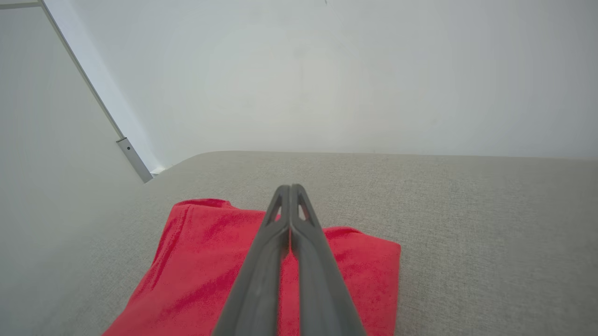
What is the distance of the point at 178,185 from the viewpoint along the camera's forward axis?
1.515 ft

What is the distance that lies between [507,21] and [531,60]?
0.071m

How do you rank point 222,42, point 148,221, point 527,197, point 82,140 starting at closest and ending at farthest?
point 527,197
point 148,221
point 222,42
point 82,140

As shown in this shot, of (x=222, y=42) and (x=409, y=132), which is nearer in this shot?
(x=409, y=132)

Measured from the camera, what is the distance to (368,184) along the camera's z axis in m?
0.287

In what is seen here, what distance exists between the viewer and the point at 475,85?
15.04 inches

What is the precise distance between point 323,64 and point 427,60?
0.198m

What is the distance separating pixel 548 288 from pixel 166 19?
89.0cm

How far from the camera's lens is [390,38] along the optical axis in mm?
406

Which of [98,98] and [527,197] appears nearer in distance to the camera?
[527,197]

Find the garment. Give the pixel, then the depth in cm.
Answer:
(196, 261), 19.9 cm

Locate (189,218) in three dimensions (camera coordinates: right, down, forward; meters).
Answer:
(-0.109, 0.033, 0.229)

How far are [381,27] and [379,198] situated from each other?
33.5 cm

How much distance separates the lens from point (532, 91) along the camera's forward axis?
1.143ft

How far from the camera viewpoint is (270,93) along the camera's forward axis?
58.7cm

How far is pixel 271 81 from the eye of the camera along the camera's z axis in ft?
1.865

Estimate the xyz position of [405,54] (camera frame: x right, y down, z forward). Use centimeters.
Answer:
(19.0, -23.4, 40.7)

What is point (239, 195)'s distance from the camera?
34.6 centimetres
